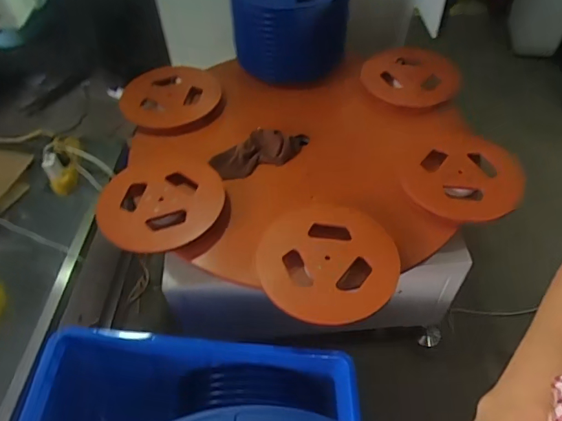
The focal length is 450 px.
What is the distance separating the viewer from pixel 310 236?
0.90 metres

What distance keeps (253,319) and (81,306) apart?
559mm

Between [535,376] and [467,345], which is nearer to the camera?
[535,376]

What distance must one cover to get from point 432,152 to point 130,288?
0.94 metres

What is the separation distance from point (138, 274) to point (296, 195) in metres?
0.59

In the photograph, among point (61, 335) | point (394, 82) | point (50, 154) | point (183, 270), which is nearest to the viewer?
point (61, 335)

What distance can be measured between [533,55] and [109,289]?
1.85 meters

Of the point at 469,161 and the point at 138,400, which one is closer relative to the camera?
the point at 138,400

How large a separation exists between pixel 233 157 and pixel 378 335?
63.3cm

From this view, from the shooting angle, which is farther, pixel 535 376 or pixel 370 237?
pixel 370 237

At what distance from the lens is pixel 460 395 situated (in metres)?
1.24

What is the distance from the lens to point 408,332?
4.132 ft

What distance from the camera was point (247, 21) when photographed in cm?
112.3

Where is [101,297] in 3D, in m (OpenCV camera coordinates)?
(-0.528, 0.258, 1.337)

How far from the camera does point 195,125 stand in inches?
46.37

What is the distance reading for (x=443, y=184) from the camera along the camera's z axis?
0.99 meters

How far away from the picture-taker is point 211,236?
95.7cm

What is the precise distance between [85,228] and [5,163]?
349 millimetres

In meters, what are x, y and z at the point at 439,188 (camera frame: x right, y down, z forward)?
(0.345, -0.049, 0.987)

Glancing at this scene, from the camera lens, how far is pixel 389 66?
1.22 metres

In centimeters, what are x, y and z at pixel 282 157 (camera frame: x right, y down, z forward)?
(0.5, -12.9, 109.6)

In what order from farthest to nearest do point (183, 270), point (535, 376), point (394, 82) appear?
point (394, 82)
point (183, 270)
point (535, 376)

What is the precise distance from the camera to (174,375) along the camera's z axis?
2.954ft
